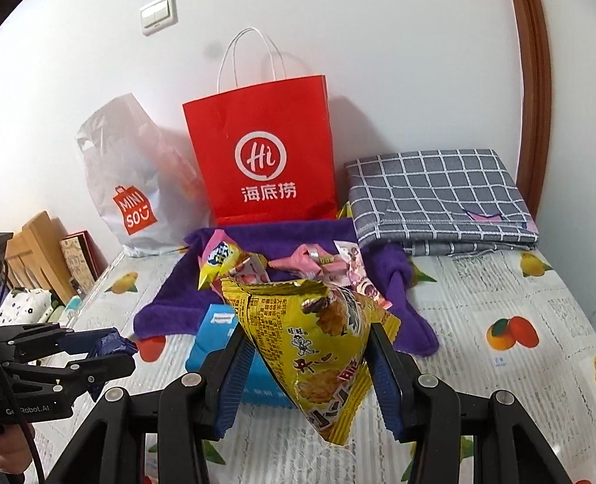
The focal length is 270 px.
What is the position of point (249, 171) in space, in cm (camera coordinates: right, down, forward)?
(-8.1, -11.7, 43.4)

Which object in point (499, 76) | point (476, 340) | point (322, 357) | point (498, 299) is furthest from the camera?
point (499, 76)

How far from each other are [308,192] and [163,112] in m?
0.389

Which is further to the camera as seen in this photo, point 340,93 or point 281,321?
point 340,93

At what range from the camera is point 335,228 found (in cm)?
44.7

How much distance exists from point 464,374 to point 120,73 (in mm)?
842

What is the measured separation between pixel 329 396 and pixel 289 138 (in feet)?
1.234

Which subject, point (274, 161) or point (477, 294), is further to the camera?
point (274, 161)

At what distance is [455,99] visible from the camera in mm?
433

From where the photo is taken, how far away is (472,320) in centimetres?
27.3

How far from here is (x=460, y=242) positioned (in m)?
0.364

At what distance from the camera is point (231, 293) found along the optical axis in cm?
10.7

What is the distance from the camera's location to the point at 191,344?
0.314m

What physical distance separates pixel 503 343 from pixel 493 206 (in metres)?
0.274

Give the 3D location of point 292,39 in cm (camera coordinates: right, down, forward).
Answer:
(-1.5, -39.1, 41.3)

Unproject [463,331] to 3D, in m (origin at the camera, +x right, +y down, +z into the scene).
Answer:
(0.196, 0.104, 0.263)

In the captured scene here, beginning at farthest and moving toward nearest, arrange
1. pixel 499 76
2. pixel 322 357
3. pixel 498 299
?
pixel 499 76 → pixel 498 299 → pixel 322 357

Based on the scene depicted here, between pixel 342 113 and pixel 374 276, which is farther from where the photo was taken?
pixel 342 113

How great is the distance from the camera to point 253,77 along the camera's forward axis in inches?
18.13

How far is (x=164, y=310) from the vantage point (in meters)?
0.320

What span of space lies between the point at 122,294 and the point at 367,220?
0.445m

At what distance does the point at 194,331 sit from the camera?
0.322m

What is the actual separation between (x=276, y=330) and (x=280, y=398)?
6.88 inches
